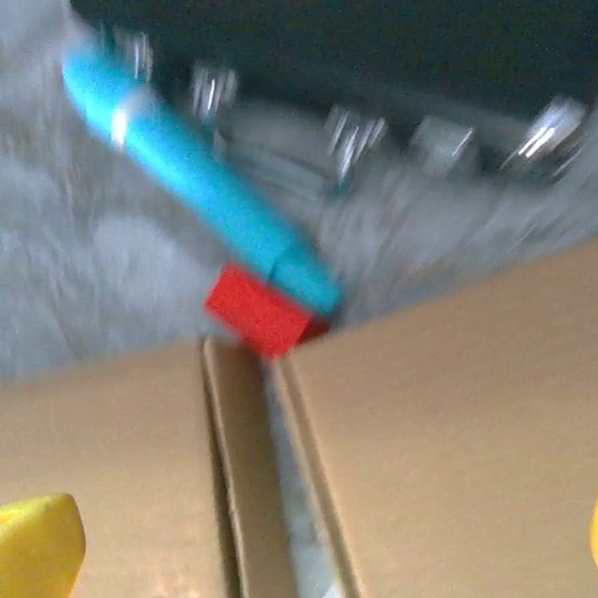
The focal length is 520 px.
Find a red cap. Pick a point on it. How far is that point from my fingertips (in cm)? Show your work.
Where the fingertips would meet: at (337, 517), depth ≈ 9.3 cm
Red cap: at (257, 310), depth ≈ 27.2 cm
Forward = object depth - fingertip depth = 27.2 - 9.3 = 17.9 cm
Right of the fingertips ≈ -4.0 cm
Down from the fingertips ≈ -4.0 cm
Total distance = √(forward² + right² + down²) = √(17.9² + (-4.0)² + (-4.0)²) = 18.8 cm
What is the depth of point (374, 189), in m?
0.289
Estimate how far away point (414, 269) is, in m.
0.276
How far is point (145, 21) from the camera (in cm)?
27.5
